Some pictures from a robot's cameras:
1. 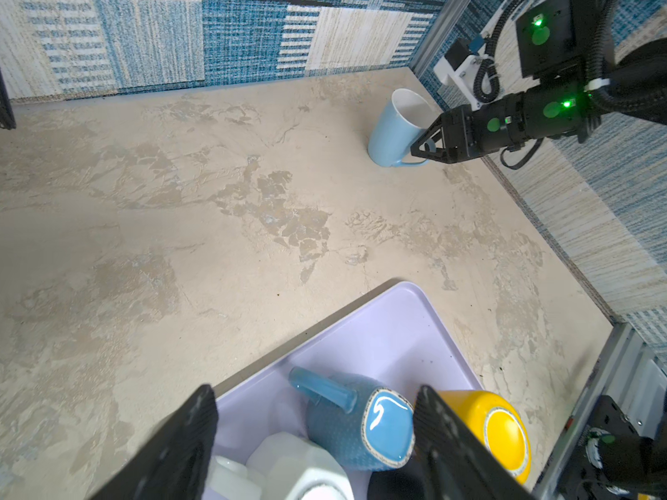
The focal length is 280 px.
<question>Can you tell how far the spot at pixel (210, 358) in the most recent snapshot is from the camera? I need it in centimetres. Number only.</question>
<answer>29.5</answer>
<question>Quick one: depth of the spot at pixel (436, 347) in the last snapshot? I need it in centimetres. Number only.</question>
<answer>40.5</answer>
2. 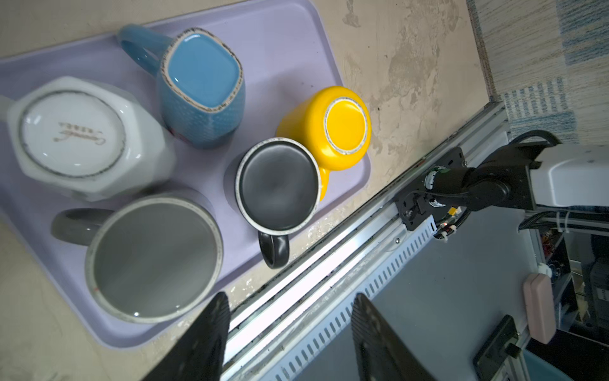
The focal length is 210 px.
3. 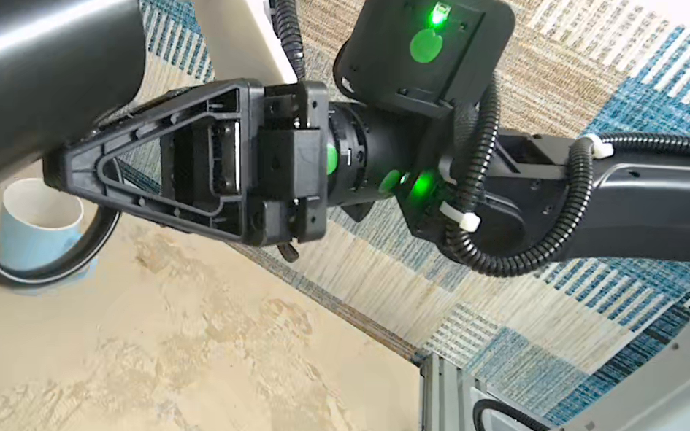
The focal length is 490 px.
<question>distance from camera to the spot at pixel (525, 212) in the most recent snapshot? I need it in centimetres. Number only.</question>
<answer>28.9</answer>
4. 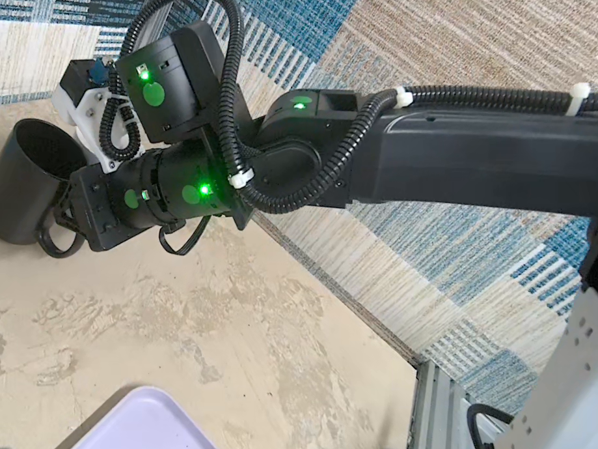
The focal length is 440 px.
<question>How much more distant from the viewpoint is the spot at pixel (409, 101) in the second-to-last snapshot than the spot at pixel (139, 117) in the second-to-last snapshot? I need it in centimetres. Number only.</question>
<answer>9.2</answer>
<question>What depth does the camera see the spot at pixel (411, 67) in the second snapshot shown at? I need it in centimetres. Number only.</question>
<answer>38.3</answer>
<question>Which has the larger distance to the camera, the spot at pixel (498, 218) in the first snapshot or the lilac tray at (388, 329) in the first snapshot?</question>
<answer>spot at pixel (498, 218) in the first snapshot</answer>
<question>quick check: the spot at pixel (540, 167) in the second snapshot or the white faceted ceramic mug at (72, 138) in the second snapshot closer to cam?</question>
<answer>white faceted ceramic mug at (72, 138) in the second snapshot</answer>
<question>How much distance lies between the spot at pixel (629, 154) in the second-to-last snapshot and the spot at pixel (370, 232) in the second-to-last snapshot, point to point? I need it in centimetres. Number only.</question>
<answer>48.1</answer>
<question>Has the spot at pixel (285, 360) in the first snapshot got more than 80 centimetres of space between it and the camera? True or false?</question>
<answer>False</answer>
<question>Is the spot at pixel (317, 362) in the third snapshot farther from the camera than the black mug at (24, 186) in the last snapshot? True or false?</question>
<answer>True</answer>
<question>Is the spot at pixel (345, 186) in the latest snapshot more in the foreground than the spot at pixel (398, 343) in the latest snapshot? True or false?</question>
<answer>True</answer>
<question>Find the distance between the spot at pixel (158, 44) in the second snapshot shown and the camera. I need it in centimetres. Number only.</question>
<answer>15.3</answer>
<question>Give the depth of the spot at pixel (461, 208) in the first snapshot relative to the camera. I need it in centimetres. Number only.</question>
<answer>55.7</answer>
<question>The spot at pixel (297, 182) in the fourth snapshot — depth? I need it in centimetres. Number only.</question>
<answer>28.4</answer>
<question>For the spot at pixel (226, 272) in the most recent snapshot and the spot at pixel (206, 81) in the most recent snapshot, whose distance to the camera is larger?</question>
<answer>spot at pixel (226, 272) in the most recent snapshot</answer>
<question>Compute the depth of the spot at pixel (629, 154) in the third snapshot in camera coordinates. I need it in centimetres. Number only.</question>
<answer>31.7</answer>
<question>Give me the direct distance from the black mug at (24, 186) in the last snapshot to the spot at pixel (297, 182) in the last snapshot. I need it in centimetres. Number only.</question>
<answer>26.3</answer>
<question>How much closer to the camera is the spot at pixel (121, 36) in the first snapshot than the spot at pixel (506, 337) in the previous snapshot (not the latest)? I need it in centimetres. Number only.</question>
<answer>47.3</answer>
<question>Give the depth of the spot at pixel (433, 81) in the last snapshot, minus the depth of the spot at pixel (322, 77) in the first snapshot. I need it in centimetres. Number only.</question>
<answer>13.8</answer>
